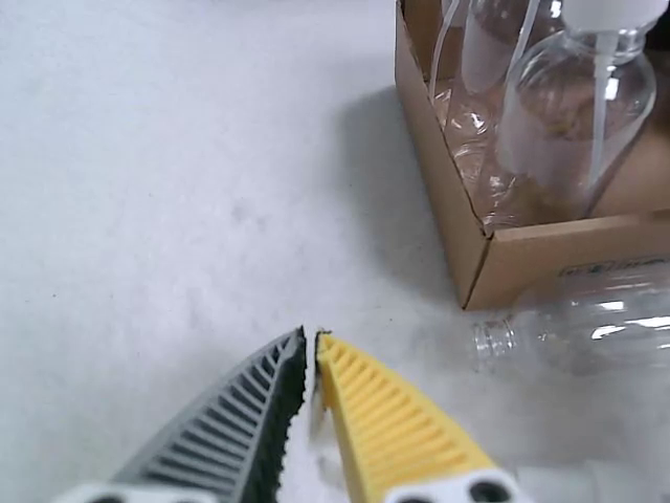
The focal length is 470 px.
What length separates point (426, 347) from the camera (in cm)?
18.7

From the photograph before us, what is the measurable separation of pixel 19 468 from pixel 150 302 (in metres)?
0.078

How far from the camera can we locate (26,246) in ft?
0.773

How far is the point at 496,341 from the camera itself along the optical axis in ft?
0.607

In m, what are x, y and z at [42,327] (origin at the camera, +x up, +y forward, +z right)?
(-0.033, 0.210, -0.131)

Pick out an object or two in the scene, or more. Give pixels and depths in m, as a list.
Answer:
- bottle (586, 330): 0.183 m
- cardboard box (440, 178): 0.198 m

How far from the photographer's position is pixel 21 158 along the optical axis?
0.888 feet

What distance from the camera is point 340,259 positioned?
21.2 cm

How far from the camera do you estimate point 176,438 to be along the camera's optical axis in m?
0.089

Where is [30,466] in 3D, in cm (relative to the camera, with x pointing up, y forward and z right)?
(-8.1, 17.9, -11.7)

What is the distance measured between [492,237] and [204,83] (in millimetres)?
214

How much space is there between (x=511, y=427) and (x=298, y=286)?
9.9 cm

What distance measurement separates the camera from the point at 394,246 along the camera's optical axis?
21.2 centimetres

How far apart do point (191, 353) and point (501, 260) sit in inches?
5.04

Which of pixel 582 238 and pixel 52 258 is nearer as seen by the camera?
pixel 582 238

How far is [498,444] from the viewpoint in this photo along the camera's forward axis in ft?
0.545

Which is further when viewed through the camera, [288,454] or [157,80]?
[157,80]
